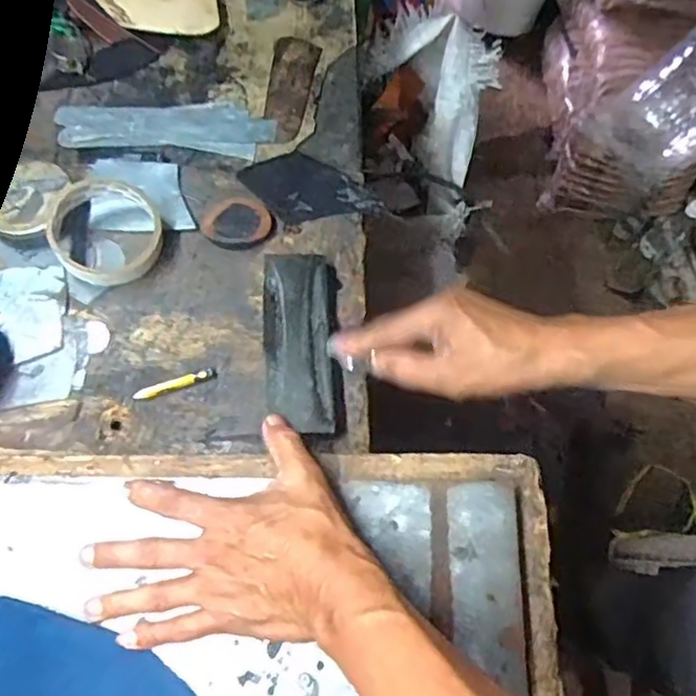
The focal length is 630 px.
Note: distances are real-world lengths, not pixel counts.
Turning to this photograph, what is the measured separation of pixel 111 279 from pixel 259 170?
0.160 m

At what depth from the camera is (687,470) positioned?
1320 millimetres

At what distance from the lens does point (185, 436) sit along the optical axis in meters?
0.457

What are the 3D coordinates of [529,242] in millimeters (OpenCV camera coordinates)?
(436, -255, 1518)

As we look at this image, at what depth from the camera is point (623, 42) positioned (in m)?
1.480

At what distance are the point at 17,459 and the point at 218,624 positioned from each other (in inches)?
7.24

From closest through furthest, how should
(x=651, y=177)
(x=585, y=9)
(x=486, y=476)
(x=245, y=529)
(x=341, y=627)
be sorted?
1. (x=341, y=627)
2. (x=245, y=529)
3. (x=486, y=476)
4. (x=651, y=177)
5. (x=585, y=9)

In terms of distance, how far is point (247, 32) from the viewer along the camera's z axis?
66.3 centimetres

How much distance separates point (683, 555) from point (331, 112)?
3.038 feet

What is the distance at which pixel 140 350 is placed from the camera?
19.19 inches

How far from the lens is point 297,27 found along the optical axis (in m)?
0.660

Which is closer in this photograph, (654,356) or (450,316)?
(654,356)

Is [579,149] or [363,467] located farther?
[579,149]

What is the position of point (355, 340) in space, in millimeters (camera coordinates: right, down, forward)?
(5, -5, 460)

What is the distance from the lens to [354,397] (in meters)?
0.469

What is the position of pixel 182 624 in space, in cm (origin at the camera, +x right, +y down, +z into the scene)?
(-9.8, 16.3, 37.0)

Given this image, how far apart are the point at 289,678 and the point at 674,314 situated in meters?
0.319

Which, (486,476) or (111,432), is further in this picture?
(111,432)

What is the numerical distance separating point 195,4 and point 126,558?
21.40 inches

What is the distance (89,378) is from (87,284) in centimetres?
8.2

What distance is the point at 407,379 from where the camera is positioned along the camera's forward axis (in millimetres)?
435

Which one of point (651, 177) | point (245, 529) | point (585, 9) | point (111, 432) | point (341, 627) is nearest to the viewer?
point (341, 627)

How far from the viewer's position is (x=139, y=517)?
0.399 meters
